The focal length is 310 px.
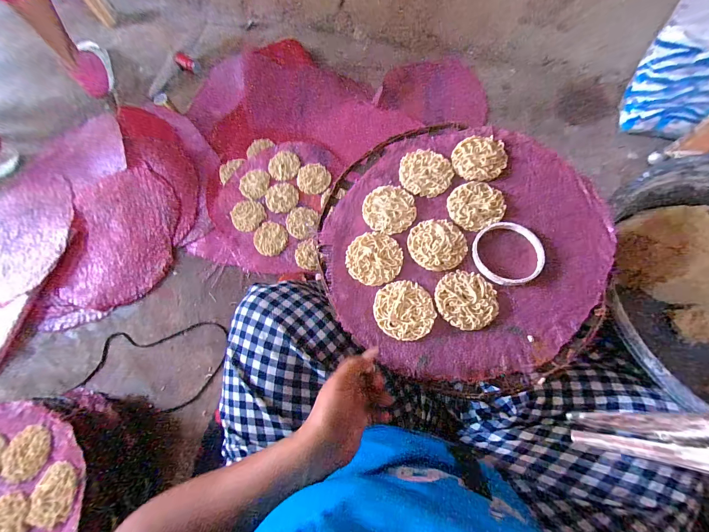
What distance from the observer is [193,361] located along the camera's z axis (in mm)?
629

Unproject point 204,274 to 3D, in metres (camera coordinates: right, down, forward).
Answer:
(-0.335, 0.019, 0.688)

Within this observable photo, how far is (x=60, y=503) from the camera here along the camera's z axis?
16.81 inches

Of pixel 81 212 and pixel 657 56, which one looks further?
pixel 81 212

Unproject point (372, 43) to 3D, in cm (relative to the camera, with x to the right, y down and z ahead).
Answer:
(5.1, -61.6, 85.3)

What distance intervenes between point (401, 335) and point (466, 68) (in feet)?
2.46

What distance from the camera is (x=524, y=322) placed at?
1.266ft

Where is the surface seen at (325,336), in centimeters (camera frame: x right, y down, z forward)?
(-4.0, 9.9, 42.9)

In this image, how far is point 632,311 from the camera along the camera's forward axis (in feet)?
1.88

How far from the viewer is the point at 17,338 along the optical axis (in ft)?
2.15

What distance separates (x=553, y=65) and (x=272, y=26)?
2.605 ft

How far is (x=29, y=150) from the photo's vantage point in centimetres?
76.0

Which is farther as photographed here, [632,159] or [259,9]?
[259,9]

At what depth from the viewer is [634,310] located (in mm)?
572

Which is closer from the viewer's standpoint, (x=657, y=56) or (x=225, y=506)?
(x=225, y=506)

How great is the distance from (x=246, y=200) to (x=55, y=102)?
0.61 m

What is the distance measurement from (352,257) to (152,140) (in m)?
0.69

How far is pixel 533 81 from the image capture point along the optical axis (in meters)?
0.79

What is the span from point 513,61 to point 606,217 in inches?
22.60

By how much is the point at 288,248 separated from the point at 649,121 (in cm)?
81.2

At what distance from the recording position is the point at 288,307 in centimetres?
43.7

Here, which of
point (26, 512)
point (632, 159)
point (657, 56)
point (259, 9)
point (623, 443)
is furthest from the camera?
point (259, 9)

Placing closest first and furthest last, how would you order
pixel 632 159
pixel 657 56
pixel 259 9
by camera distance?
1. pixel 657 56
2. pixel 632 159
3. pixel 259 9
